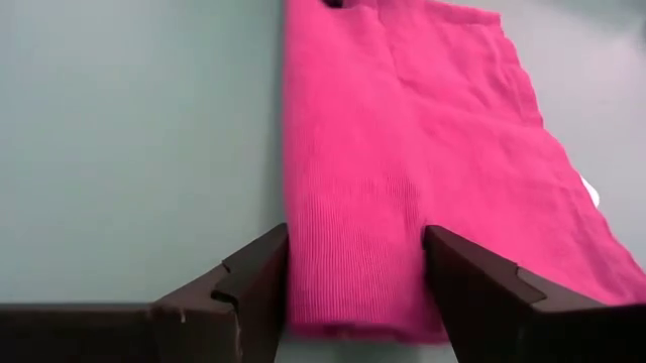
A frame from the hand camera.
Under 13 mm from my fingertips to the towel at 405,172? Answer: no
